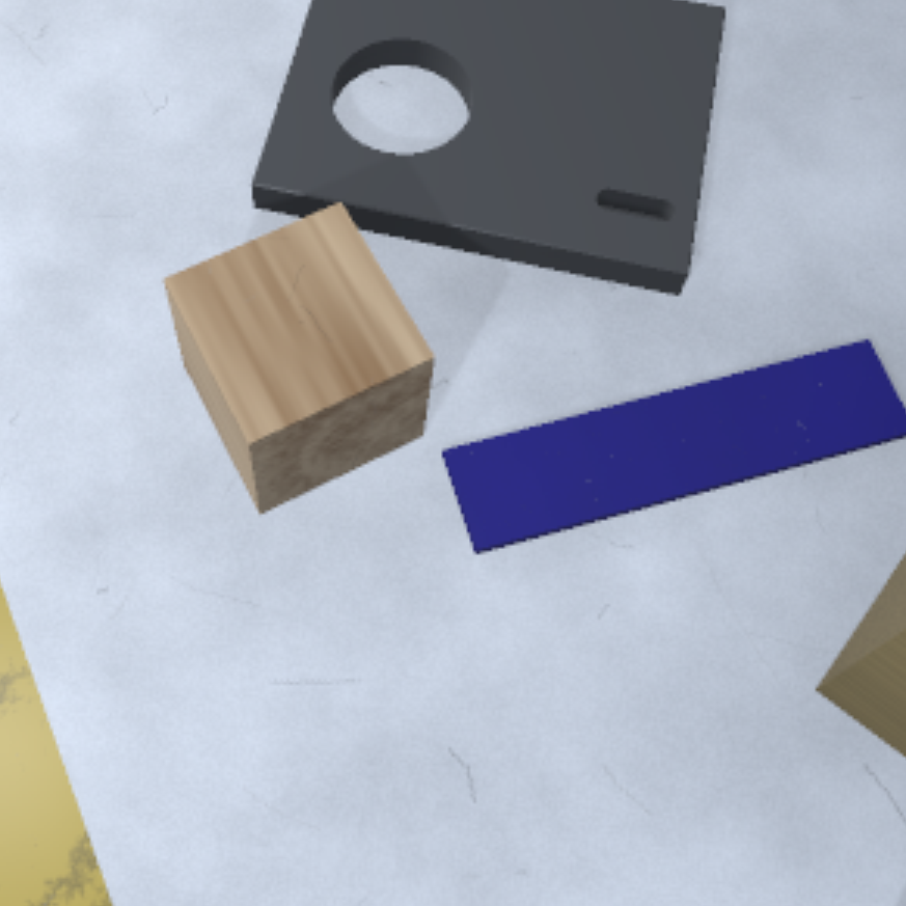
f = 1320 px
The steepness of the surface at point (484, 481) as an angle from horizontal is 0°.
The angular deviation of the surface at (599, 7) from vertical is 90°.
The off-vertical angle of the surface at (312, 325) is 90°.
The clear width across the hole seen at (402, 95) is 3.5 cm.
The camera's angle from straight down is 22°.
